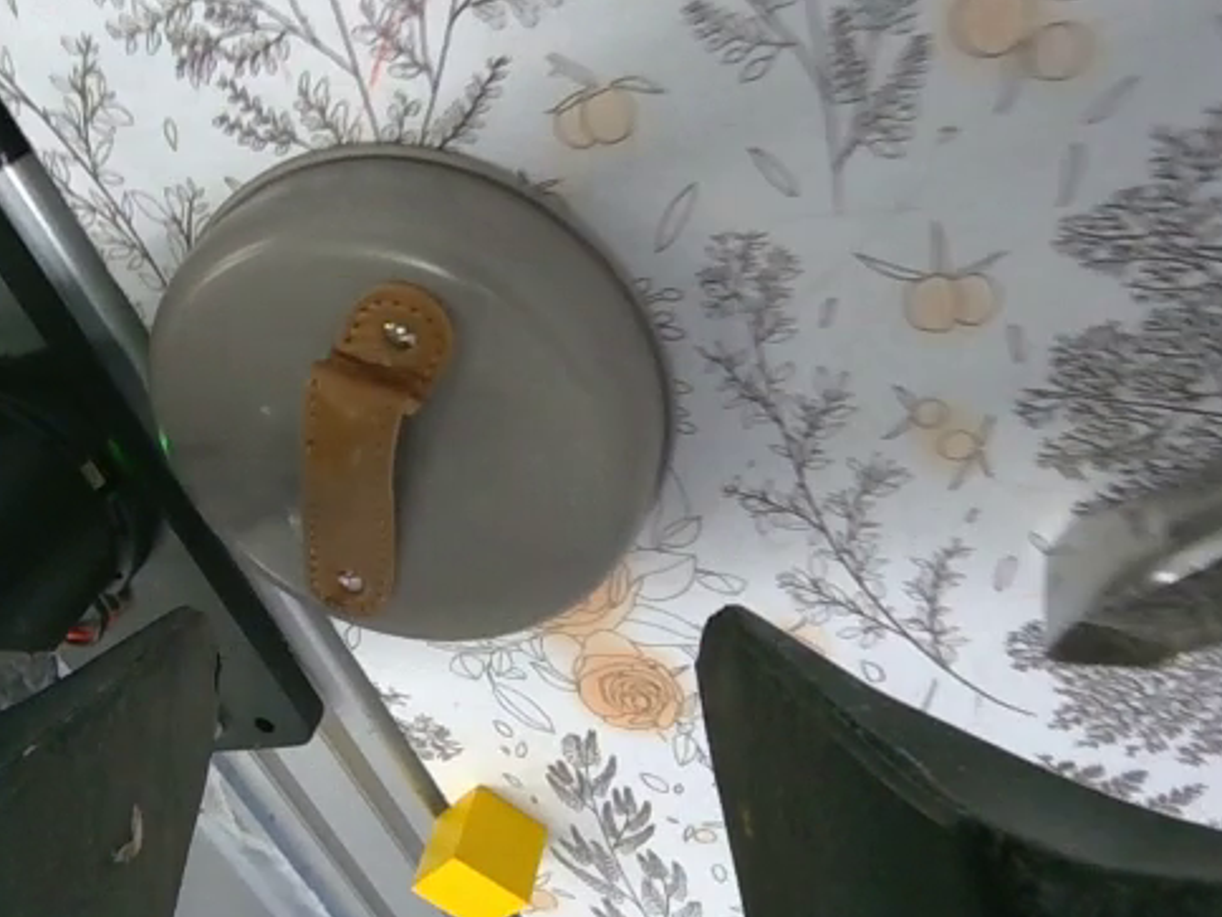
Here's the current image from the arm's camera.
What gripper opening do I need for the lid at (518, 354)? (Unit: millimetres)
103

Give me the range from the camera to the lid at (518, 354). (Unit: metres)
0.194

